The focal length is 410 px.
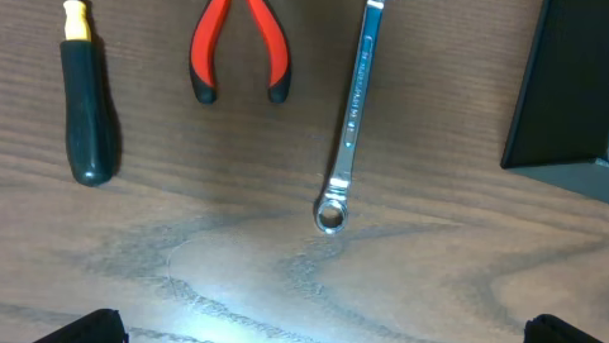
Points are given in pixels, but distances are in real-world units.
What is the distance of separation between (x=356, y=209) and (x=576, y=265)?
15.0 cm

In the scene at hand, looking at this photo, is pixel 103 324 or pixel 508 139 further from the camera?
pixel 508 139

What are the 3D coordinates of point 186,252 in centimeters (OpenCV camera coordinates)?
(-6.6, 4.6, 23.5)

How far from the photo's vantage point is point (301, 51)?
0.25 m

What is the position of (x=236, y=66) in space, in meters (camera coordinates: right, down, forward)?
(-0.039, -0.061, 0.244)

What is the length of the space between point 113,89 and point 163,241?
0.295 ft

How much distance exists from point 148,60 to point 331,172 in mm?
122

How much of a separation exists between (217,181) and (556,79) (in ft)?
0.65

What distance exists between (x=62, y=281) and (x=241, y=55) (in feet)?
0.53

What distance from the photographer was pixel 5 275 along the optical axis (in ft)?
0.74

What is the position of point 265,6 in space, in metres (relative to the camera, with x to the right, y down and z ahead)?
(-0.022, -0.092, 0.237)

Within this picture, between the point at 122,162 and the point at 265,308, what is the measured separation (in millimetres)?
115

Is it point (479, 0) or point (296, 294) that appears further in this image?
point (479, 0)

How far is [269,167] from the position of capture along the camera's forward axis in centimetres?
24.1

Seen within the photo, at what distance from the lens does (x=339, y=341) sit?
0.24 metres

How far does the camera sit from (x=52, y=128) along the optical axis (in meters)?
0.23

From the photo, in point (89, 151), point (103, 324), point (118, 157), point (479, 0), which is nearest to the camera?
point (103, 324)

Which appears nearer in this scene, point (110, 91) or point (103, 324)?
point (103, 324)

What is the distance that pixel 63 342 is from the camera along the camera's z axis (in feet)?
0.25

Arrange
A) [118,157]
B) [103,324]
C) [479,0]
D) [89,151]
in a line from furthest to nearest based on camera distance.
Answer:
[479,0]
[118,157]
[89,151]
[103,324]

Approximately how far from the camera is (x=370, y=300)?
240 mm

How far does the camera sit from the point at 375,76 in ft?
0.82

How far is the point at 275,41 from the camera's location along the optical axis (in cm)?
23.6
